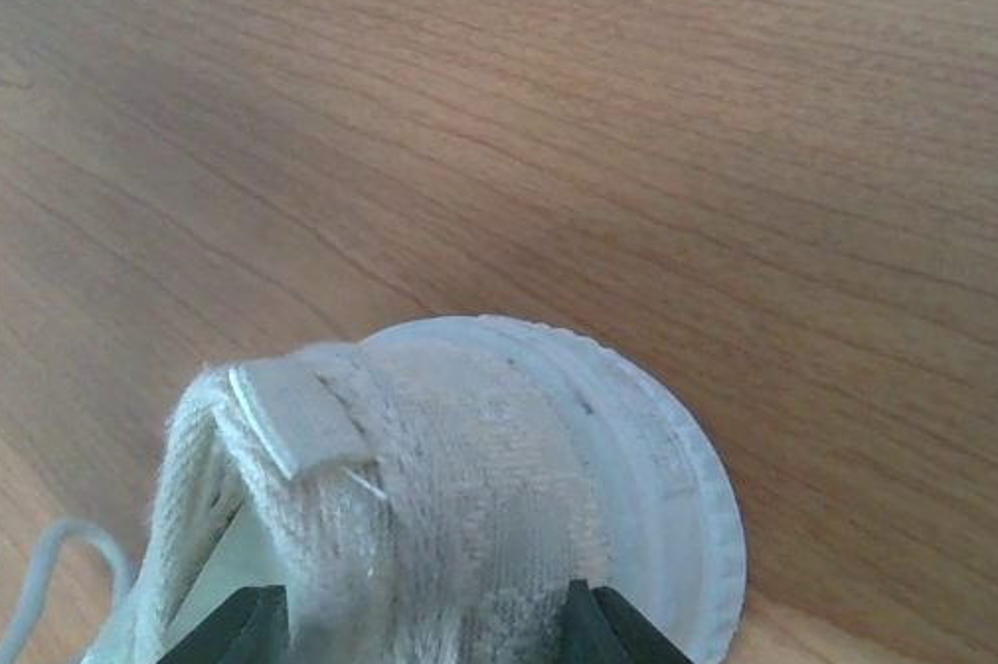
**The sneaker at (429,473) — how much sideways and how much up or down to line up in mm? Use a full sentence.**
The planar move that aligns the end effector with the sneaker is 0 millimeters to the right and 25 millimeters up.

